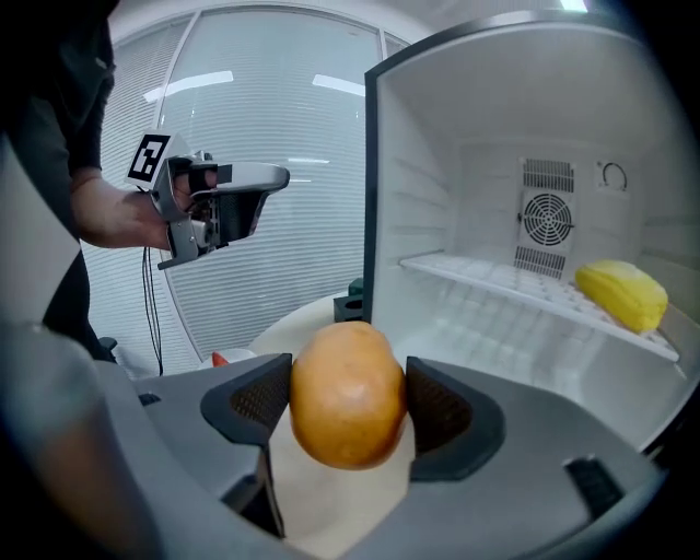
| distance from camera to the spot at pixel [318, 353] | 8 cm |
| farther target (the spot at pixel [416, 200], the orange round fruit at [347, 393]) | the spot at pixel [416, 200] |
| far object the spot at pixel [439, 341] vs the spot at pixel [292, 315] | the spot at pixel [292, 315] |
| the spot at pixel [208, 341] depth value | 65 cm |
